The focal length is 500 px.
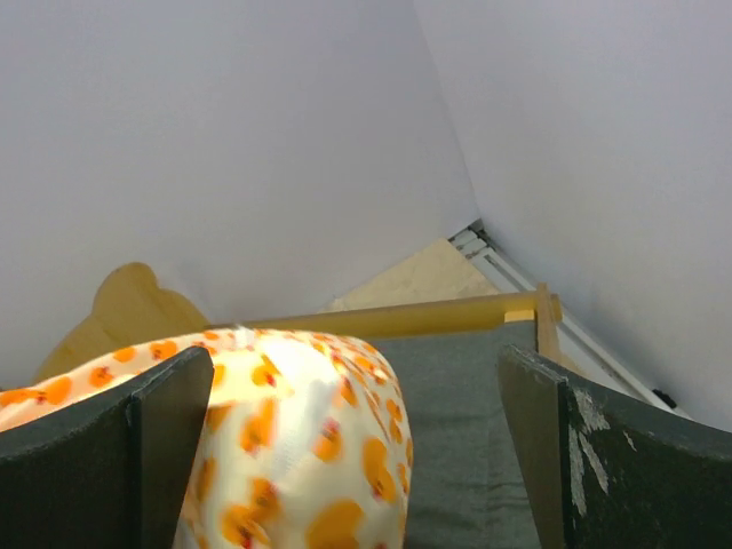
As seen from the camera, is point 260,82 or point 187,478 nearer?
point 187,478

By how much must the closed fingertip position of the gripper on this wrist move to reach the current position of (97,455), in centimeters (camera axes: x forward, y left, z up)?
(-6.4, 4.2, -0.3)

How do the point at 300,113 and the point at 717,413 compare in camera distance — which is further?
the point at 300,113

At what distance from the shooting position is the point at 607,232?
0.484m

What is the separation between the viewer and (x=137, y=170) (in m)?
0.613

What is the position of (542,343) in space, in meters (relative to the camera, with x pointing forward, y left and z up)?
(0.492, -0.174, -0.069)

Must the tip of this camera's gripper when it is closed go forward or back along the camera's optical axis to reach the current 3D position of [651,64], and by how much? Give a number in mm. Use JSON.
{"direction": "forward", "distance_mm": 179}

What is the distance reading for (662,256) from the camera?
42.3 cm

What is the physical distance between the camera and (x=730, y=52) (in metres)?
0.271

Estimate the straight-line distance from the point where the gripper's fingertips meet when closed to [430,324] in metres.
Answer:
0.450

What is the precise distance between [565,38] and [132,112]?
47.1cm

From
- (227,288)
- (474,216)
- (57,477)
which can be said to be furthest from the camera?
(474,216)

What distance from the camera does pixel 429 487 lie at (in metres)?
0.453

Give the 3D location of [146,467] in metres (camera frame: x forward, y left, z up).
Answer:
(0.102, 0.046, -0.040)

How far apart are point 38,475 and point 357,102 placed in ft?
2.125

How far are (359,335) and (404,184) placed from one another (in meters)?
0.253

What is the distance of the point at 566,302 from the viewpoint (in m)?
0.668

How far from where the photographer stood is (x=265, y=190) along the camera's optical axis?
68.2 cm

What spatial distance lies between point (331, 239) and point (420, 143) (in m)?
0.193

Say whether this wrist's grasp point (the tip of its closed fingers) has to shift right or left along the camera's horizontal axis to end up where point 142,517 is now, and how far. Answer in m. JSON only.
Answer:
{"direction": "left", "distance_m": 0.042}

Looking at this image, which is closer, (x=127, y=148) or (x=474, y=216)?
(x=127, y=148)

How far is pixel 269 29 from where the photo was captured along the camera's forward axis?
0.582m

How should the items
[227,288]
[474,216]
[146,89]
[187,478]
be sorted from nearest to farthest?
1. [187,478]
2. [146,89]
3. [227,288]
4. [474,216]

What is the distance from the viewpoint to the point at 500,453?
447 millimetres

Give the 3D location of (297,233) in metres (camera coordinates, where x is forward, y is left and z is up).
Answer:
(0.733, 0.101, 0.060)

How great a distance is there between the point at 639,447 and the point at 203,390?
4.29 inches

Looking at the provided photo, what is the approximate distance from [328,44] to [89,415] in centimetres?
60.6
